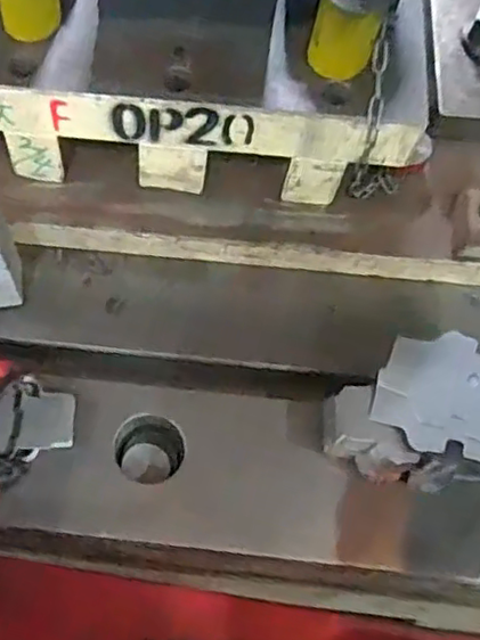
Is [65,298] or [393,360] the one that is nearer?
[393,360]

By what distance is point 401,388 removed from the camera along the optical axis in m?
0.49

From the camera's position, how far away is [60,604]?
0.51 m

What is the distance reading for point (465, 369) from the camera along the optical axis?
0.48 m

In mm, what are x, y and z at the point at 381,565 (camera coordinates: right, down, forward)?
(96, 172, 503)

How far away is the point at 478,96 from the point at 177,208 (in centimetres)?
25.1

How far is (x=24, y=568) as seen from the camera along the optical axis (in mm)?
490

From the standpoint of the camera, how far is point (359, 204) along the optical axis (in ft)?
1.93

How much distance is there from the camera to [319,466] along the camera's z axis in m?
0.51

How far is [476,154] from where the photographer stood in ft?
2.05

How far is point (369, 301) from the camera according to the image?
58.1 cm

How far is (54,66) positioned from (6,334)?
0.650 feet

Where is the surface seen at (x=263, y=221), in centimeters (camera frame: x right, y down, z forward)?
(1.6, -7.6, 56.8)

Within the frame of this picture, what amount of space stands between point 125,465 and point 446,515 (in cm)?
23.4

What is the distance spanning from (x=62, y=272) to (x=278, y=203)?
181 mm

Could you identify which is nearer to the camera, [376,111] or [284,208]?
[376,111]

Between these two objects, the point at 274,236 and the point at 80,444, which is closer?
the point at 80,444

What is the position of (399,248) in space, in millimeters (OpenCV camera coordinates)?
(120, -53, 576)

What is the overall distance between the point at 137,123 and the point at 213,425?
22.3 centimetres

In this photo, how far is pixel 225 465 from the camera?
519 mm

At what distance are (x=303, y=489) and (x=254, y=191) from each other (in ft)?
0.77
